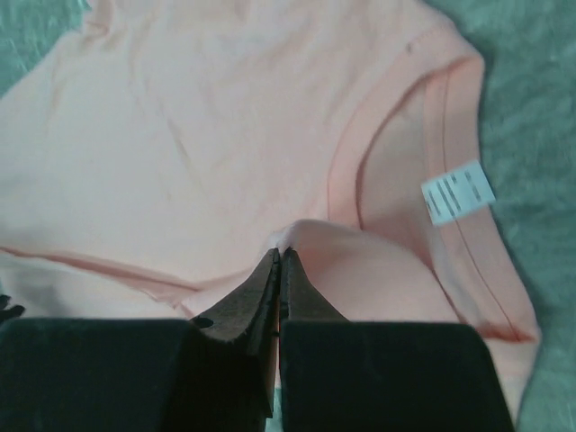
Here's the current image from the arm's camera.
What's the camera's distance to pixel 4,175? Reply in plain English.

Along the camera's viewing axis, pixel 4,175 is 17.9 in out.

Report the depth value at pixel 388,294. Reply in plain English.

From the viewpoint of this photo, pixel 388,294 is 8.8 in away.

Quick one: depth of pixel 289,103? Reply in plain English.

The picture puts pixel 289,103 at a depth of 9.3 in.

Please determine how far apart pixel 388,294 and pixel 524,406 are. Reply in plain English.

A string stretched from pixel 388,294 to pixel 524,406 would measure 4.0 in.

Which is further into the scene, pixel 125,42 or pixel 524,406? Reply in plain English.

Seen from the camera, of pixel 125,42 and pixel 524,406 the further one is pixel 125,42.

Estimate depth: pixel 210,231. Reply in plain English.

The depth of pixel 210,231 is 11.7 in.

